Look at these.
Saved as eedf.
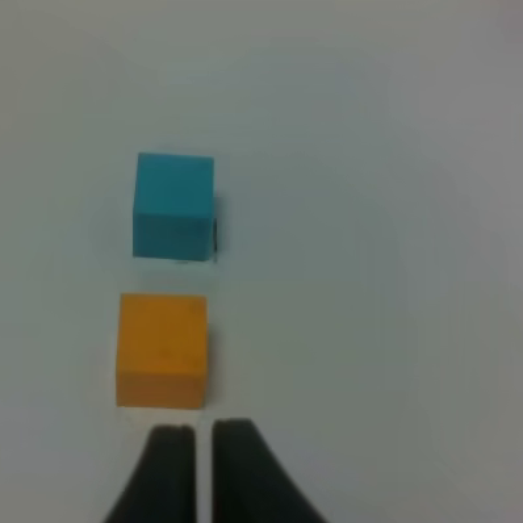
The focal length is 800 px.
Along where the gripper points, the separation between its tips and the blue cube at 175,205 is 28.5 cm.
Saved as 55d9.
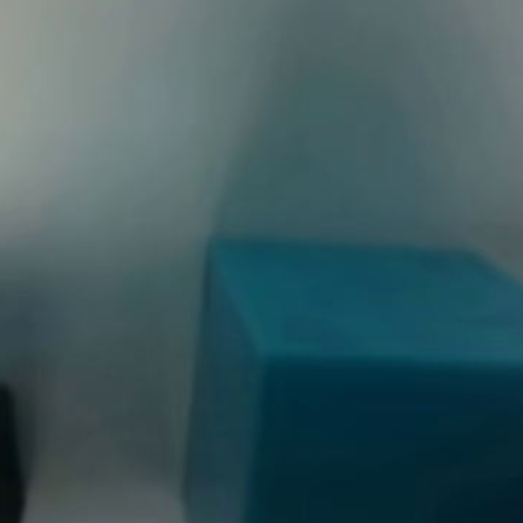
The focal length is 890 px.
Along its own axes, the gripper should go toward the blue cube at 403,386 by 1.3 cm to the right and 2.4 cm up.
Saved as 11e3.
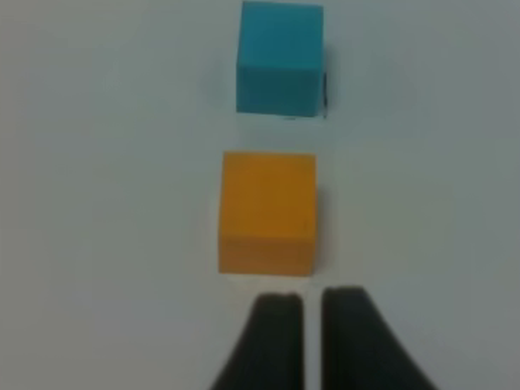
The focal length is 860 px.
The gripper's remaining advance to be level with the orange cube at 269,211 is 21.5 cm.
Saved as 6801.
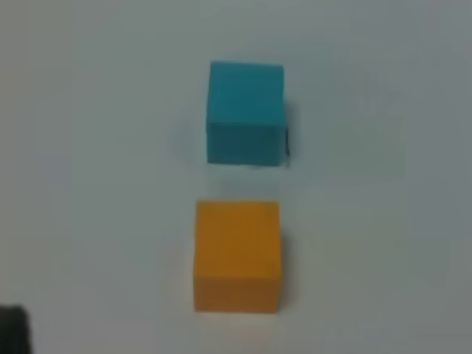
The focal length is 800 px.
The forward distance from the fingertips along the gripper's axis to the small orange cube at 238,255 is 21.9 cm.
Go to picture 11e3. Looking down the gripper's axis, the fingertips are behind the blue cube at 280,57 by 28.5 cm.
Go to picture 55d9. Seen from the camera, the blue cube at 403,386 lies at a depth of 8.6 cm.
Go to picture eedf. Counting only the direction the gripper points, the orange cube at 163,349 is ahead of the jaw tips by 21.5 cm.
